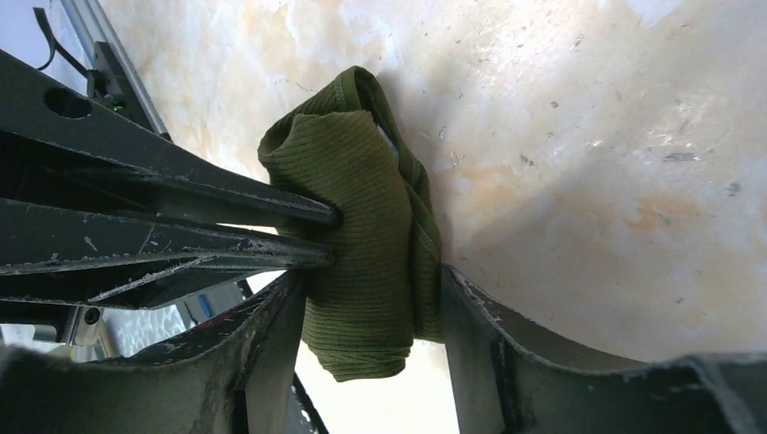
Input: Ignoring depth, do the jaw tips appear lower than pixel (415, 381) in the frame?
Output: No.
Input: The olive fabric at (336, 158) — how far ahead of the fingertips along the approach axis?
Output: 17 millimeters forward.
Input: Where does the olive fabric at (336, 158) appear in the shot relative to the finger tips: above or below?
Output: The olive fabric at (336, 158) appears above the finger tips in the shot.
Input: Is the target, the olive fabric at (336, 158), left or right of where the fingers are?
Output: Hmm, left.
